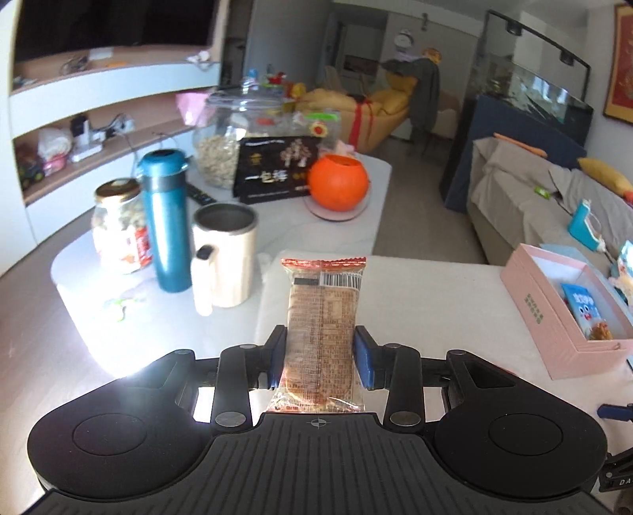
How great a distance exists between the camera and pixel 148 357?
1.099ft

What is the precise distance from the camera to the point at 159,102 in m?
1.73

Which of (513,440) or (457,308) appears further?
(457,308)

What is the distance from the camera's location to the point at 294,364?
133 millimetres

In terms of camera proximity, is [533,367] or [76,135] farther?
[76,135]

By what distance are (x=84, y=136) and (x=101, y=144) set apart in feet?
0.46

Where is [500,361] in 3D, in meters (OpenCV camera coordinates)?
(0.202, 0.109, 0.268)

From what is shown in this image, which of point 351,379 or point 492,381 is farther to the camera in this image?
point 351,379

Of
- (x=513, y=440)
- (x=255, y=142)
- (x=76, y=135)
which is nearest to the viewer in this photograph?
(x=513, y=440)

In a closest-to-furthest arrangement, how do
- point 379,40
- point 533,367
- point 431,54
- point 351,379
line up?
point 351,379, point 533,367, point 431,54, point 379,40

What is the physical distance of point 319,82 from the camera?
4.50 m

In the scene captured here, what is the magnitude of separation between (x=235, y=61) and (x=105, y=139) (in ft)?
4.63

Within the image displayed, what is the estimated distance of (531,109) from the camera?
1.52 meters

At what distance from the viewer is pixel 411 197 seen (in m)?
2.05

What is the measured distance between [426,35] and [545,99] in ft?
12.29

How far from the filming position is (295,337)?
5.50 inches

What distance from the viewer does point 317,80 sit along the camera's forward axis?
454.1cm

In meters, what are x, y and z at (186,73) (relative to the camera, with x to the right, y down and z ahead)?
(-0.912, -1.314, 1.625)

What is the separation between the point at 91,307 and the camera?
37.1 centimetres

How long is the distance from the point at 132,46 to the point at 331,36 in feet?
15.45

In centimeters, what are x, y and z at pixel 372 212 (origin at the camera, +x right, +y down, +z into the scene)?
(14.9, -13.4, 78.8)

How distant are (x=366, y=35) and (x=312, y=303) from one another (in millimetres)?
6341

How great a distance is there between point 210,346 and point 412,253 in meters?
1.23
